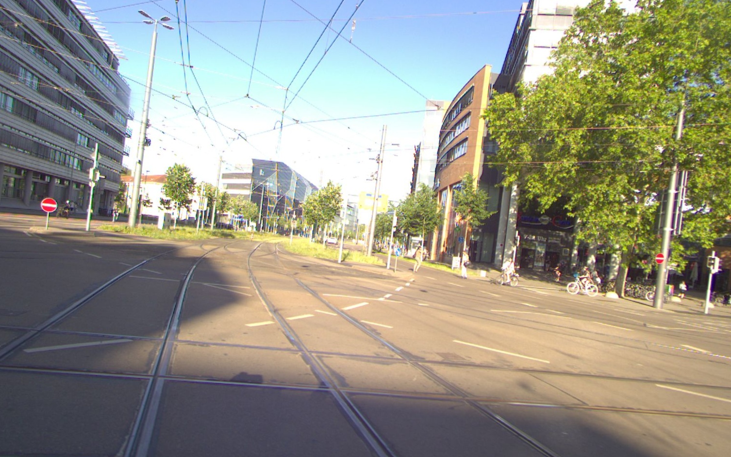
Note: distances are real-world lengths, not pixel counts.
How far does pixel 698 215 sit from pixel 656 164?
22.2 ft

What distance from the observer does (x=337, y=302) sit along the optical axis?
10.8 metres

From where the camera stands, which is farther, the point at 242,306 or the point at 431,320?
the point at 431,320

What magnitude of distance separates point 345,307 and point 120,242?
15.6 meters

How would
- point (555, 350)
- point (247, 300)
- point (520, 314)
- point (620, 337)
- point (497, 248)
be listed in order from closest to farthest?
point (555, 350) < point (247, 300) < point (620, 337) < point (520, 314) < point (497, 248)

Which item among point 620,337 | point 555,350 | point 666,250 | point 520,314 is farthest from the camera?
point 666,250

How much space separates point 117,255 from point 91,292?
7.57 metres

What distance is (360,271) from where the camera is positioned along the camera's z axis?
22.9m

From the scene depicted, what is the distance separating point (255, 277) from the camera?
46.7ft

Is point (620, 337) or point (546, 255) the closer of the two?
point (620, 337)

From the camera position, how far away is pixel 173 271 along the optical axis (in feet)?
41.0

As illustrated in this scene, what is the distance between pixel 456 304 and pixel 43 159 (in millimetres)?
56155

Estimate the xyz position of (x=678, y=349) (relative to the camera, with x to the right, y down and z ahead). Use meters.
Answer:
(6.78, 2.55, 10.70)

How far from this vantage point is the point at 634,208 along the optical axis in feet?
107

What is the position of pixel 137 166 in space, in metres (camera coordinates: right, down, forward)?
(-15.61, -4.09, 32.10)

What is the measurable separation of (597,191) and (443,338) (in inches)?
1031

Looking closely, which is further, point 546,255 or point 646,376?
point 546,255

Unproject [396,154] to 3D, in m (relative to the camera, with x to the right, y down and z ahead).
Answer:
(1.53, -3.55, 24.28)

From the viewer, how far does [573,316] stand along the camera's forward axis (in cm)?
1490

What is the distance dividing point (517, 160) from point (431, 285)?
697 inches

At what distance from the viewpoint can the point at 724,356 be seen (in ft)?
35.3

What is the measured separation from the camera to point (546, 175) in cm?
3428

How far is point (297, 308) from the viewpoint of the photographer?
9131mm
